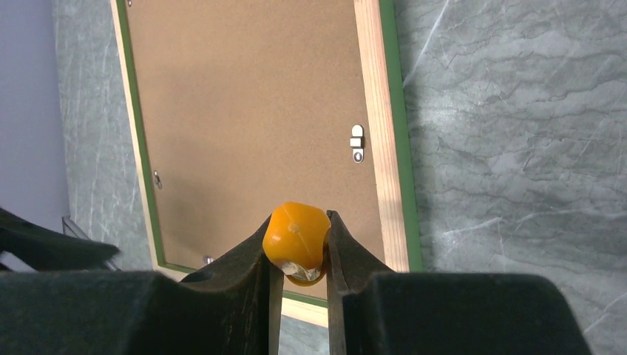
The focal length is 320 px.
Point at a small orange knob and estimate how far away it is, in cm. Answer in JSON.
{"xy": [299, 227], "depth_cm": 10.0}
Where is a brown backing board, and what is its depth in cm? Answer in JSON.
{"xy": [249, 64], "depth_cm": 25.1}
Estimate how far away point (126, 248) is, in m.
0.49
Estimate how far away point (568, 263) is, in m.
0.15
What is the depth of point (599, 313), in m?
0.14
